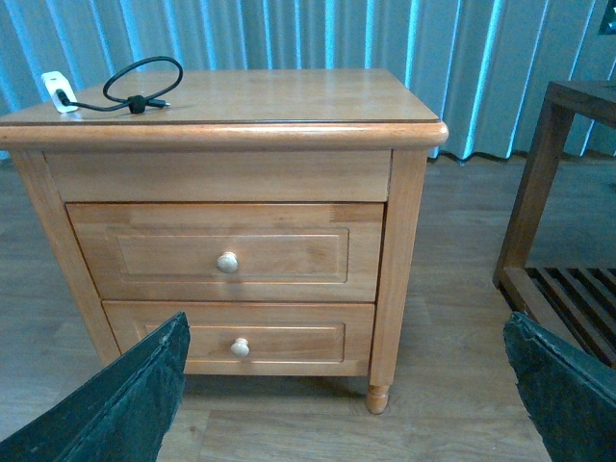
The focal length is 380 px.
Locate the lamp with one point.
I don't see a lamp.

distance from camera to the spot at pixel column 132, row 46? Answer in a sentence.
The spot at pixel column 132, row 46 is at a depth of 145.1 centimeters.

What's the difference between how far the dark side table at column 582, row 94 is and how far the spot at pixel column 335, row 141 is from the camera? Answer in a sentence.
The additional distance from the camera to the dark side table at column 582, row 94, beyond the spot at pixel column 335, row 141, is 23.6 centimeters.

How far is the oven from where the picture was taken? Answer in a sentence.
I don't see any oven in this image.

